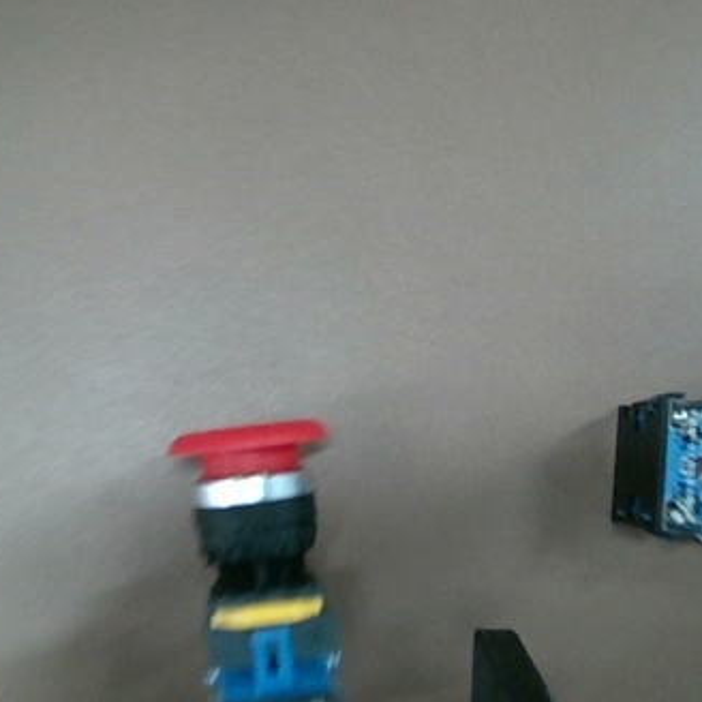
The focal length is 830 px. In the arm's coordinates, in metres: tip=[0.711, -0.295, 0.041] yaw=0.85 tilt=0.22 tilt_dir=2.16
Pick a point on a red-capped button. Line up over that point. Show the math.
Red-capped button: at (257, 615)
Going straight down, the gripper lands at: (231, 627)
Gap right in the picture ≈ 0.006 m
Gap up in the picture ≈ 0.002 m
Picture right, in the arm's axes = (cos(yaw), sin(yaw)) = (cos(0.85), sin(0.85)) = (0.660, 0.751)
Picture up, in the arm's axes = (-sin(yaw), cos(yaw)) = (-0.751, 0.660)
Move = gap right × picture right + gap up × picture up = 0.006 × (0.660, 0.751) + 0.002 × (-0.751, 0.660) = (0.002, 0.006) m
Target = tip + move = (0.711, -0.295) + (0.002, 0.006) = (0.713, -0.289) m
Length of the move = √(0.002² + 0.006²) = 0.006 m
Lined up before the move (within 0.02 m)? 0.006 < 0.02, so yes
